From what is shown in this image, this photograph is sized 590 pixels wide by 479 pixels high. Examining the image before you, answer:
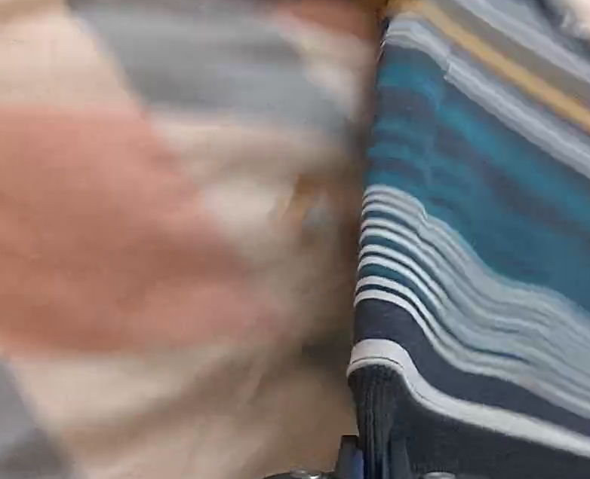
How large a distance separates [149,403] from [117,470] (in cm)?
3.4

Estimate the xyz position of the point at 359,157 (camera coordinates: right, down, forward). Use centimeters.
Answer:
(3.9, -5.1, 34.7)

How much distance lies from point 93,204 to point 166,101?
0.263 feet

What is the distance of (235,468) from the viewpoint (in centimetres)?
23.6

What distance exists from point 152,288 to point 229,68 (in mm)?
158

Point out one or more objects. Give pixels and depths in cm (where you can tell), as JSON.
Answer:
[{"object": "striped sweater", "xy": [553, 257]}, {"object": "checked bedsheet", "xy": [32, 196], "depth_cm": 26.3}]

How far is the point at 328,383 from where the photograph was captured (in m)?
0.270

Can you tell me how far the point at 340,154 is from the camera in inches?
13.51

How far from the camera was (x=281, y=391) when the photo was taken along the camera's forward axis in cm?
26.1

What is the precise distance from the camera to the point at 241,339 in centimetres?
26.8

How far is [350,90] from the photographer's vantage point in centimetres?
37.6

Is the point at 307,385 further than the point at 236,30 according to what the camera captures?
No

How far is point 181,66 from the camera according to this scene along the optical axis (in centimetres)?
33.4

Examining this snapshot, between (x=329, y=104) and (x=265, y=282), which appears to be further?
(x=329, y=104)

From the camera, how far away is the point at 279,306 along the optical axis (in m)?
0.282

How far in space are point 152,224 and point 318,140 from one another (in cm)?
11.9

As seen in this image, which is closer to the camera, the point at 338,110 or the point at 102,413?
the point at 102,413

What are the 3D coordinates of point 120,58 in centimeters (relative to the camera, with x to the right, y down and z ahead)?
(-10.8, -11.2, 32.1)
